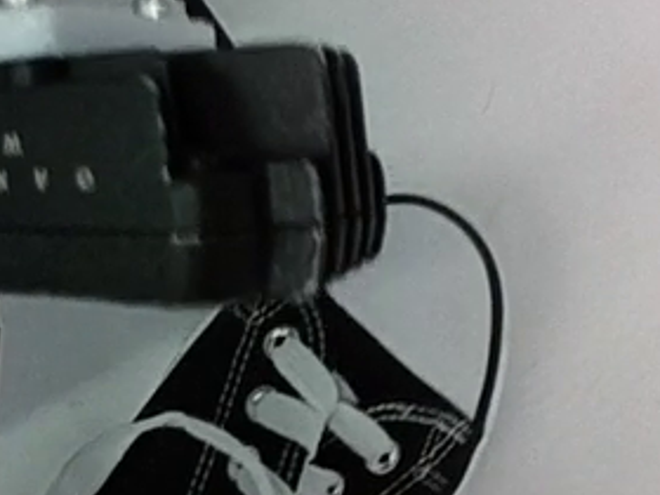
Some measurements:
> What depth would a depth sensor at the camera report for point (333, 260)? Roughly is fine.
Roughly 79 mm.
> What depth would a depth sensor at the camera report for point (524, 295)? Roughly is fine.
Roughly 276 mm.
> What depth would a depth sensor at the camera report for point (67, 128)? Roughly is fine.
Roughly 68 mm.
